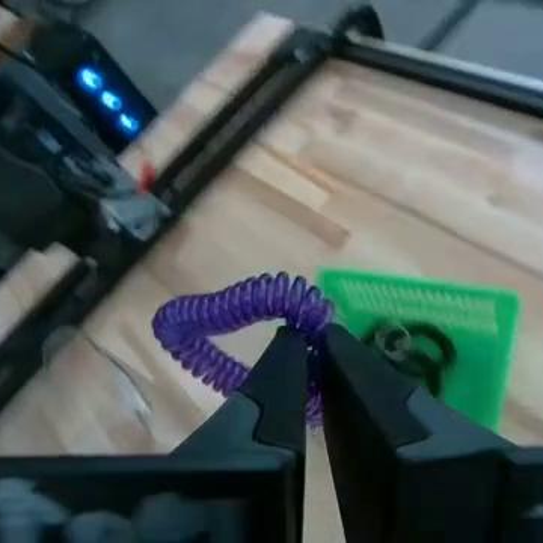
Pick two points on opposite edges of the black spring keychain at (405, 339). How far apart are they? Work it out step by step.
Physical size ~ 6.1 cm
Opposite edges: (381, 322), (447, 370)
Size in pixels = sqrt((447 - 381)**2 + (370 - 322)**2) = 82 px
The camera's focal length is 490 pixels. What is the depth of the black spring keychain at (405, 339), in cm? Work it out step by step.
Depth = focal length * physical size / size in pixels = 490 * 6.1 / 82 = 36.5 cm
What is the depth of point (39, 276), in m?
0.656
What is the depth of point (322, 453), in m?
0.389
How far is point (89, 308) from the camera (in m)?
0.576
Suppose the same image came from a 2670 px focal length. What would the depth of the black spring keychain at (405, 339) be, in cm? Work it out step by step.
Depth = focal length * physical size / size in pixels = 2670 * 6.1 / 82 = 198.6 cm
